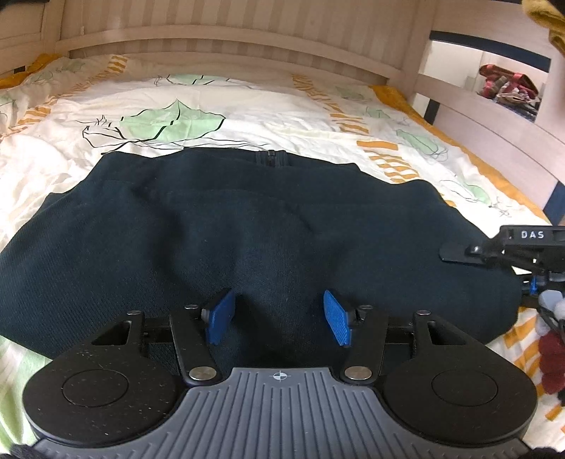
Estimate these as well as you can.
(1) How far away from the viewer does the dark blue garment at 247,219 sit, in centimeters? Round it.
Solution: 18 centimeters
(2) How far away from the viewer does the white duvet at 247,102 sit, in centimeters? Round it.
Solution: 59 centimeters
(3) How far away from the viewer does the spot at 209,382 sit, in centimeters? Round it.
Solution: 6 centimeters
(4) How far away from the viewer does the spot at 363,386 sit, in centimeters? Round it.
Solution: 6 centimeters
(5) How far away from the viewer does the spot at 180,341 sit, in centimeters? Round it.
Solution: 7 centimeters
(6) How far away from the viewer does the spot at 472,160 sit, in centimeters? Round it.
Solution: 61 centimeters
